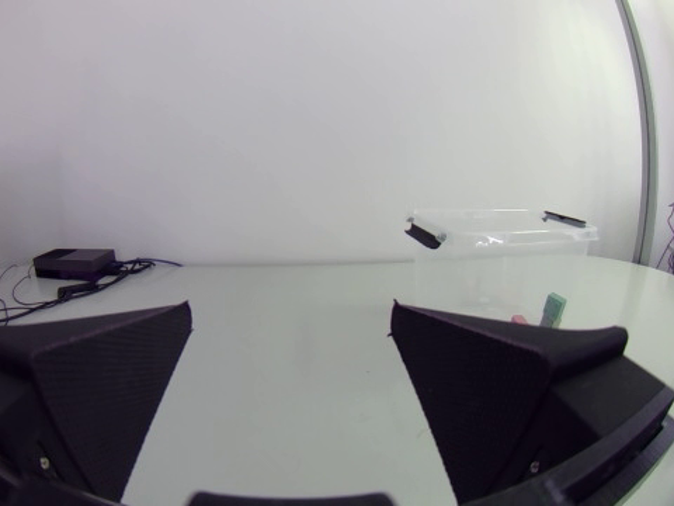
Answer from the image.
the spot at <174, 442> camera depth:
24.3 cm
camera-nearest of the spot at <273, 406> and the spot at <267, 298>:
the spot at <273, 406>
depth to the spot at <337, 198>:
78.3 cm
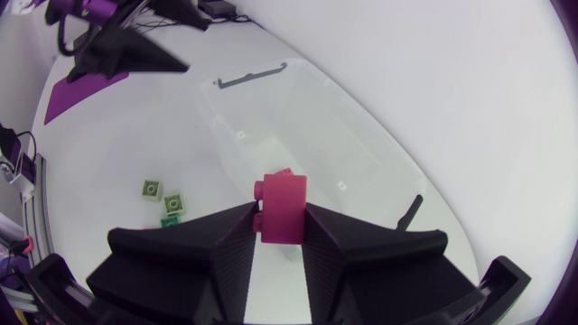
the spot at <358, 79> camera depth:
56.1 cm
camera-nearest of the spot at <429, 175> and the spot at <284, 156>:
the spot at <284, 156>
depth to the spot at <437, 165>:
45.4 cm
